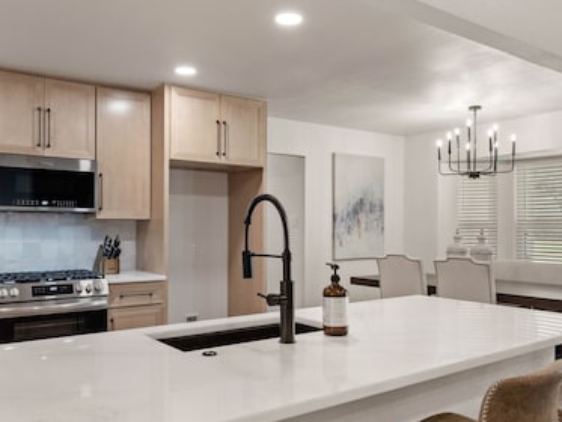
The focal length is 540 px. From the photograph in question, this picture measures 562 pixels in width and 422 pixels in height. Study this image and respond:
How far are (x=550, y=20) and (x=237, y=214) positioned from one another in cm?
302

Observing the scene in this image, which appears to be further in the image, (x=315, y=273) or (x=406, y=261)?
(x=315, y=273)

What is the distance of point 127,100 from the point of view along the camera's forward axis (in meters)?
4.01

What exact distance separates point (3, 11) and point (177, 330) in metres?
1.85

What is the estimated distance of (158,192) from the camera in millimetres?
3974

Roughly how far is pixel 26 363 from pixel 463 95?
150 inches

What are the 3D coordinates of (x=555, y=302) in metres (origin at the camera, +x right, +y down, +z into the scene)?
(1.79, 0.60, 3.50)

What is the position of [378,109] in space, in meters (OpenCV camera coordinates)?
(0.87, -0.90, 4.84)

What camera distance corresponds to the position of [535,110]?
488 centimetres

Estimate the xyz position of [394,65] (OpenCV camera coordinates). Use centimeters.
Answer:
(73, -94, 351)

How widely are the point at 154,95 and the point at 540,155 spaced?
3.64 m

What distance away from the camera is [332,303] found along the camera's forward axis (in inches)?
72.5

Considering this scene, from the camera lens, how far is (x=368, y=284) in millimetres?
4760

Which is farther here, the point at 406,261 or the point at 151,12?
the point at 406,261

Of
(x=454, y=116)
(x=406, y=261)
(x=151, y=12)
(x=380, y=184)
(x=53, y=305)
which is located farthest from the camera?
(x=380, y=184)

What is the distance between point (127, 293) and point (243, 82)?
170cm

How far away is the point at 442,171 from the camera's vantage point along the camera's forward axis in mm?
5912

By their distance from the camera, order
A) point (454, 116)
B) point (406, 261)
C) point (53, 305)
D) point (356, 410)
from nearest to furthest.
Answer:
point (356, 410) → point (53, 305) → point (406, 261) → point (454, 116)

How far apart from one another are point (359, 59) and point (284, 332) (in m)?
2.19

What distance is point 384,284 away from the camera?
445cm

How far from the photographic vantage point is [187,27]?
2895 mm

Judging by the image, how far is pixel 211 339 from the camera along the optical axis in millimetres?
1978

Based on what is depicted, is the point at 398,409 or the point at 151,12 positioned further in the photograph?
the point at 151,12
